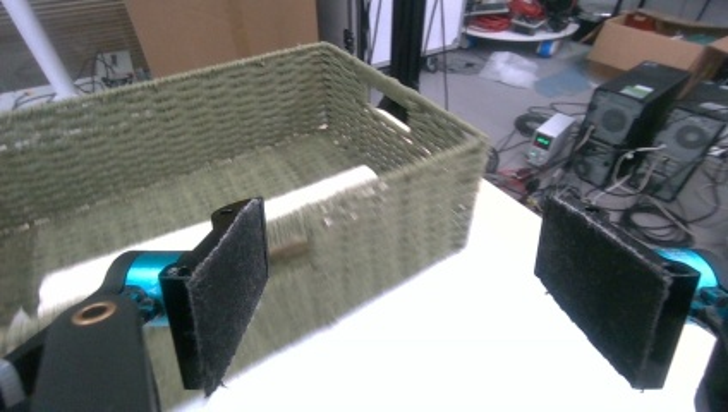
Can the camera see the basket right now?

yes

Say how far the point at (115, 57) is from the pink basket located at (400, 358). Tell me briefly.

I can't spot any pink basket.

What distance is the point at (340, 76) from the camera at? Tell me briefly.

The point at (340, 76) has a depth from the camera of 432 mm.

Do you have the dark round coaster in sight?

no

